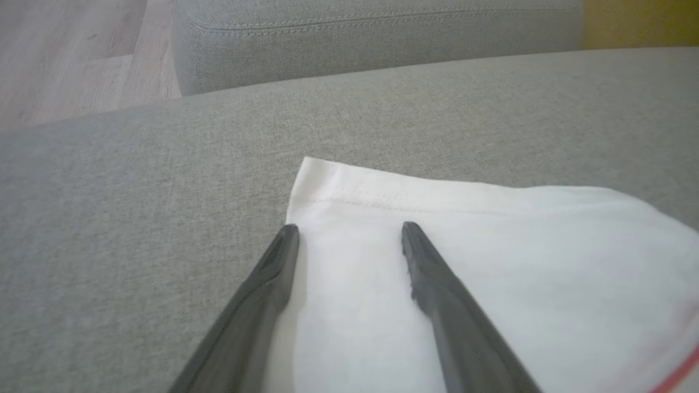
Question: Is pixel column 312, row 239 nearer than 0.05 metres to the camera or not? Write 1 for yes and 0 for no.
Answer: 0

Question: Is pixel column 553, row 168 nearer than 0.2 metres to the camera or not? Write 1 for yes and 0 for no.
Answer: 1

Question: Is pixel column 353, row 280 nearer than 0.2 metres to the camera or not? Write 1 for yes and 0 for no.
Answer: 1

